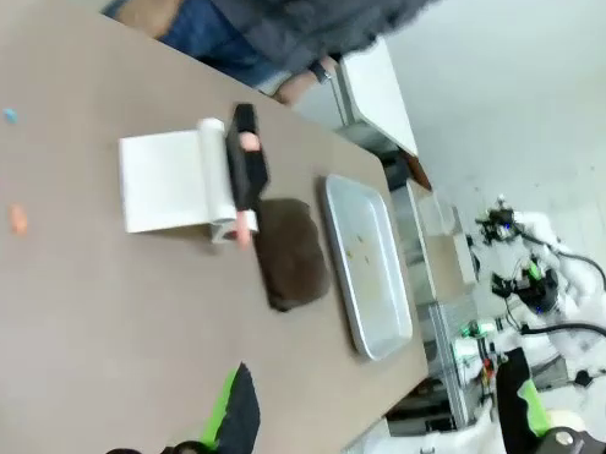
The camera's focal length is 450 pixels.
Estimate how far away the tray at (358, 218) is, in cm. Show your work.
Actual size ≈ 36.7 cm
Edge pixels: (347, 178), (389, 353)
Apparent size = √((389 − 347)² + (353 − 178)²) = 180 px
Distance from the camera = focal length × actual size ÷ apparent size = 450 × 36.7 ÷ 180 = 91.8 cm
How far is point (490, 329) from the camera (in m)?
2.25
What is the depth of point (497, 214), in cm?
199.8
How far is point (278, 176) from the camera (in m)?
0.71
